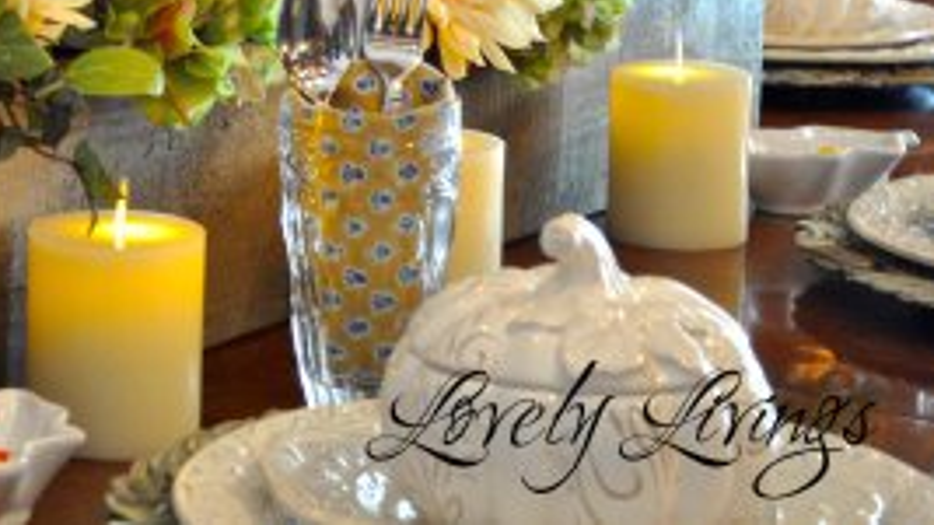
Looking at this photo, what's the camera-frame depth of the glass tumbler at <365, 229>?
About 2.06 m.
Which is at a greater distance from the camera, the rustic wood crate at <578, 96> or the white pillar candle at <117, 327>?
I think the rustic wood crate.
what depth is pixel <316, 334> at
2.08 m.
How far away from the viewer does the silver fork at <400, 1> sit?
I'd estimate 2.12 m.
